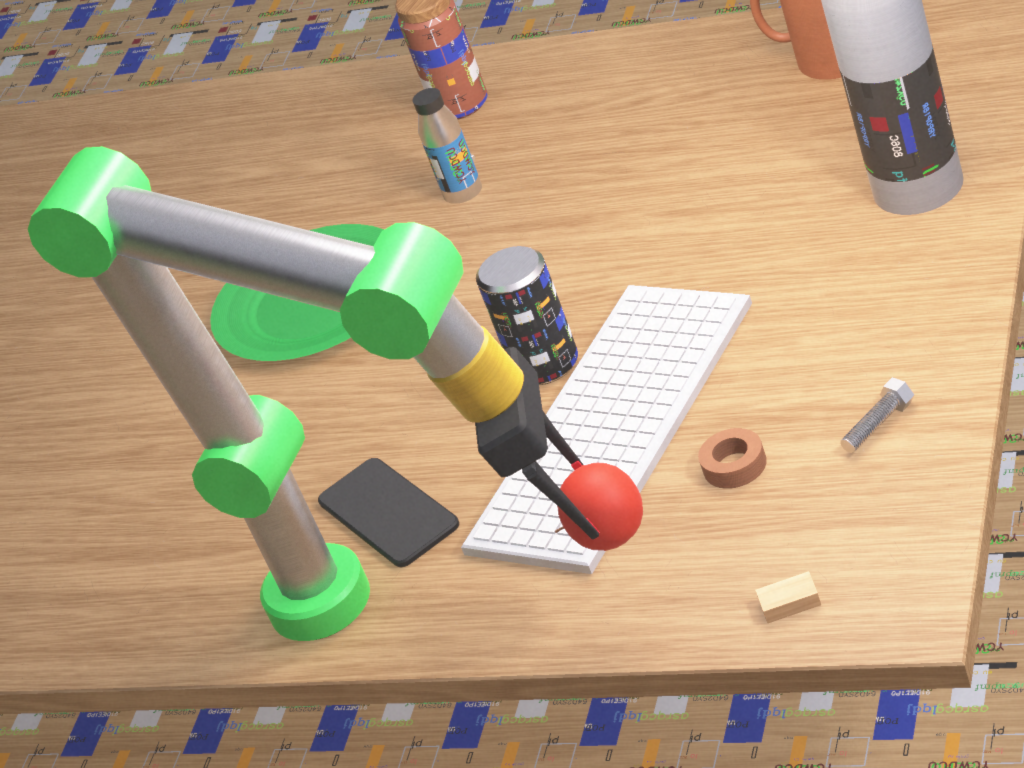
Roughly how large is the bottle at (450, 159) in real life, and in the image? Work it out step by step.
Actual span ≈ 12.8 cm
Opposite edges: (424, 90), (466, 200)
Span in pixels = √((466 - 424)² + (200 - 90)²) = 118 px
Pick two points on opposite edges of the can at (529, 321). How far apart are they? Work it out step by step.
Actual span ≈ 13.3 cm
Opposite edges: (502, 249), (551, 381)
Span in pixels = √((551 - 502)² + (381 - 249)²) = 141 px
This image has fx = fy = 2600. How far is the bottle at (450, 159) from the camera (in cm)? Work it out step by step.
Distance = focal length · actual span / span in pixels = 2600 · 12.8 / 118 = 282.0 cm
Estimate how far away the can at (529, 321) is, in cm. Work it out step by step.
Distance = focal length · actual span / span in pixels = 2600 · 13.3 / 141 = 245.2 cm
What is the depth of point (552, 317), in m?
2.404
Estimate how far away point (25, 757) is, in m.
3.241
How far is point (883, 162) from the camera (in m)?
2.443
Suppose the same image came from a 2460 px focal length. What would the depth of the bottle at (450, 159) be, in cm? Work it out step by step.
Distance = focal length · actual span / span in pixels = 2460 · 12.8 / 118 = 266.8 cm
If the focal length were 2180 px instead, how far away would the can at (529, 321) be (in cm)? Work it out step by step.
Distance = focal length · actual span / span in pixels = 2180 · 13.3 / 141 = 205.6 cm
